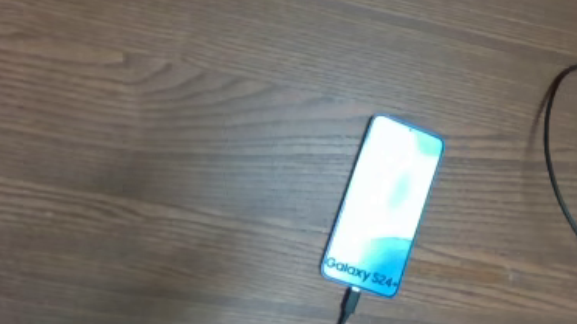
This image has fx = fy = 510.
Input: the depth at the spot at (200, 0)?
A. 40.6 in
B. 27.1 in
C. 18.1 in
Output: C.
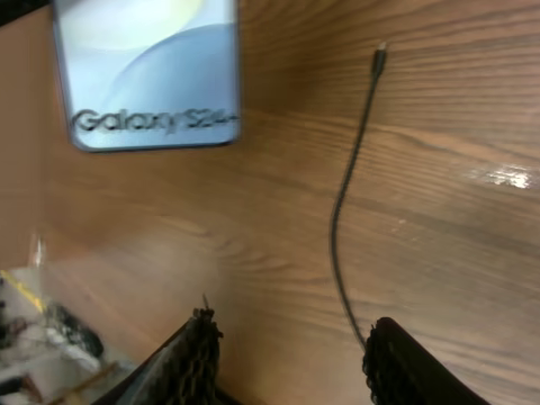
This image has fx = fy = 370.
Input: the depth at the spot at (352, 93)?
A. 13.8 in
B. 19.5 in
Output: A.
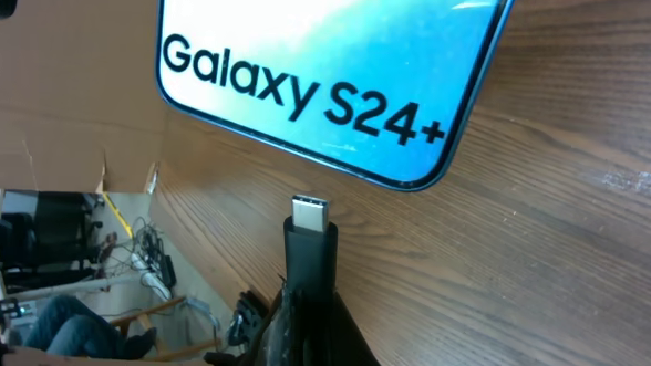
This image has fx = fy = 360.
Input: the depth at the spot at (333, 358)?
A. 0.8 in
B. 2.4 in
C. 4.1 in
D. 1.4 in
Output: B.
